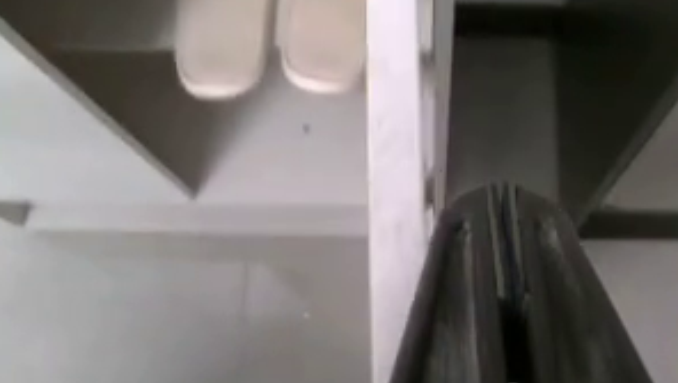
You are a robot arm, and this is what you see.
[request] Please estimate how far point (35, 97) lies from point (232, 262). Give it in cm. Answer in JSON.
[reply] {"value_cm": 47.2}
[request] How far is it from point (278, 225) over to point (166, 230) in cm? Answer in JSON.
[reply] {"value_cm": 15.6}
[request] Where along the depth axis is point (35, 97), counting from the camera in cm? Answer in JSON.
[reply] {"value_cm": 63.5}
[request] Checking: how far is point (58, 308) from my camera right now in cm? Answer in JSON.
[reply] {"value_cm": 108.2}
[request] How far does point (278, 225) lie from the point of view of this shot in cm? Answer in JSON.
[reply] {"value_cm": 105.8}
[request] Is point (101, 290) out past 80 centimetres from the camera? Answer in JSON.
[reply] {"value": true}
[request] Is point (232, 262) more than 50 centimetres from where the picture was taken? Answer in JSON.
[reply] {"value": true}
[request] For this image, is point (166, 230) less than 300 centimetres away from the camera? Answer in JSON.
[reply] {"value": true}
